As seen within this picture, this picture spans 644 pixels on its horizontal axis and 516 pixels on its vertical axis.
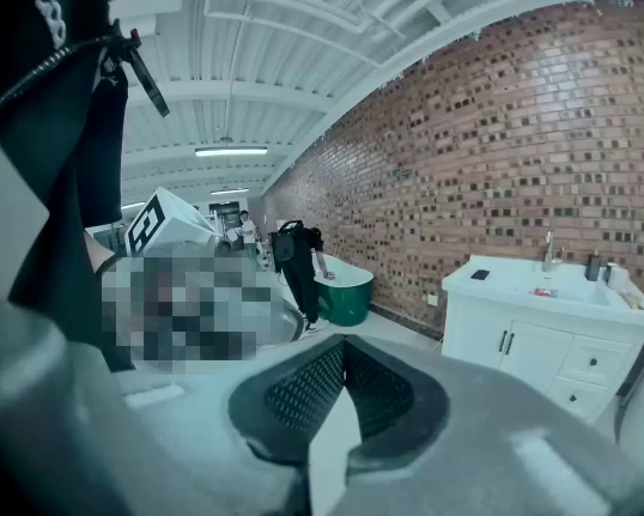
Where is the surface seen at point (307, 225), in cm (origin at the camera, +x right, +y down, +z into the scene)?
(-26.6, -56.0, 313.6)

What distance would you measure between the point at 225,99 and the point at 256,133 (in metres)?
0.994

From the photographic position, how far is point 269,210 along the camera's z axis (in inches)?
201.77

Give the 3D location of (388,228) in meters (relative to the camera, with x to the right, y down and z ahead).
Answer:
(0.634, -0.284, 1.642)

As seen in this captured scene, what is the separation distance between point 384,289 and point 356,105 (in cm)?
207.5

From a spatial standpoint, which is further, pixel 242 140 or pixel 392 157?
pixel 242 140

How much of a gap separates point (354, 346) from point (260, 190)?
5920 millimetres

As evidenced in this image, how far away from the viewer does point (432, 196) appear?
3.889ft

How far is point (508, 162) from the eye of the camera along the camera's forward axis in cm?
66.5

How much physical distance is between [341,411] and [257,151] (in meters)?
3.289

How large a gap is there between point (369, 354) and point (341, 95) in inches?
109.04

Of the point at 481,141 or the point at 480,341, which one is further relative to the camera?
the point at 481,141

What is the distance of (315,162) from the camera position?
99.94 inches

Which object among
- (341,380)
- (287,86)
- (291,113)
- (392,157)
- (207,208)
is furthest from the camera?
(207,208)

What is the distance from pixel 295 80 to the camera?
1.605 m

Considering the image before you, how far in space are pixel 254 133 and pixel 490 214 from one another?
11.359ft

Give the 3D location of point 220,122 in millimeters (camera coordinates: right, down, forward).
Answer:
(-1576, -1965, 2164)

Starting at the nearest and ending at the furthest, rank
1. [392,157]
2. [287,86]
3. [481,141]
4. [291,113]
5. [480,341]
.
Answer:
[480,341] → [481,141] → [392,157] → [287,86] → [291,113]

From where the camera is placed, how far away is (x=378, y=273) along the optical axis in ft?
6.179

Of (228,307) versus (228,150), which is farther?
(228,150)

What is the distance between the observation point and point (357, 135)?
5.604 feet

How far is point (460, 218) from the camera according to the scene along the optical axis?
104.0 centimetres

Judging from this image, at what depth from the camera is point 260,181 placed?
5067 mm
